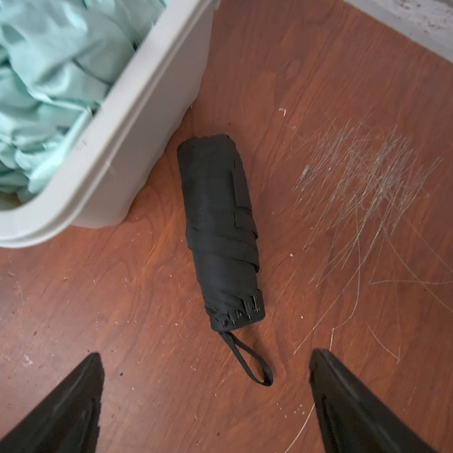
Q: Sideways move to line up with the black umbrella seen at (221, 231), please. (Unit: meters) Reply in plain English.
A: 0.007 m right to line up with the black umbrella seen at (221, 231).
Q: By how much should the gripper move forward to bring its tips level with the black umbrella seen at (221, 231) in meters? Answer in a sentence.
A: The black umbrella seen at (221, 231) is 0.116 m ahead.
